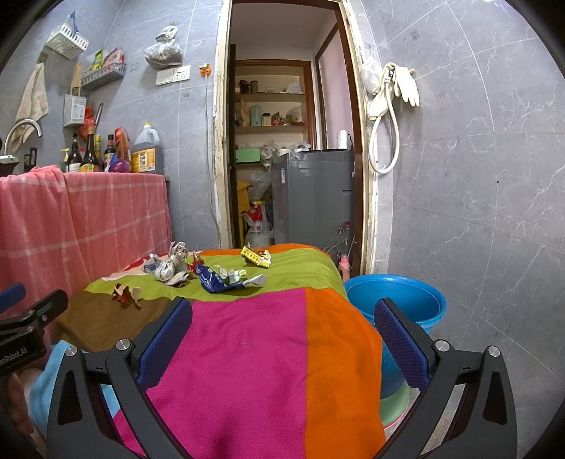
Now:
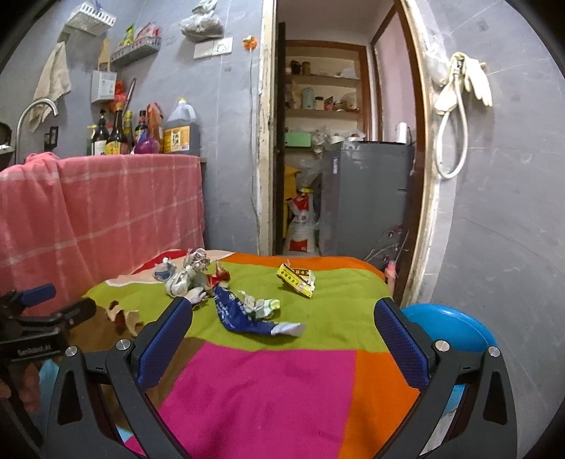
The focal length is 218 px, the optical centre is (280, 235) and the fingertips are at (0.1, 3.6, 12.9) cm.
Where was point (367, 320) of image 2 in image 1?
[313, 273]
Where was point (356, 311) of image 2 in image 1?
[305, 269]
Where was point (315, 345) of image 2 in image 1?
[275, 289]
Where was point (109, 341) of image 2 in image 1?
[117, 316]
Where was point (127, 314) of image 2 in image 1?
[131, 290]
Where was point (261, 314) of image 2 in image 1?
[233, 280]
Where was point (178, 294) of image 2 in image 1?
[167, 277]
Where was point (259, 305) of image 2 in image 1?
[231, 272]
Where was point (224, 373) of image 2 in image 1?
[212, 315]
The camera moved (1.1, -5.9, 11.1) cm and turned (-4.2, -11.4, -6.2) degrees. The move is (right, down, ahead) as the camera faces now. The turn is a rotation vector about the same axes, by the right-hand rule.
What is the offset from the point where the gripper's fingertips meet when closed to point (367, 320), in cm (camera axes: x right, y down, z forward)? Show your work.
In image 1: (313, 273)
Lens distortion: too large to triangulate
Estimated depth ≈ 24.3 cm
Right of the camera ≈ 10.9 cm
Down from the camera ≈ 10.7 cm
Offset = (right, down, depth) − fingertips = (10.9, 10.7, 24.3) − (0.1, 3.6, 12.9) = (10.8, 7.1, 11.4) cm
Would closing now pinch that exact spot? no
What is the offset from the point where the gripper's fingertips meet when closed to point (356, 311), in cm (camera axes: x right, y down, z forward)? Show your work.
In image 1: (305, 269)
Lens distortion: too large to triangulate
Estimated depth ≈ 26.3 cm
Right of the camera ≈ 10.1 cm
Down from the camera ≈ 10.1 cm
Offset = (right, down, depth) − fingertips = (10.1, 10.1, 26.3) − (0.1, 3.6, 12.9) = (10.0, 6.5, 13.4) cm
Would closing now pinch that exact spot? no
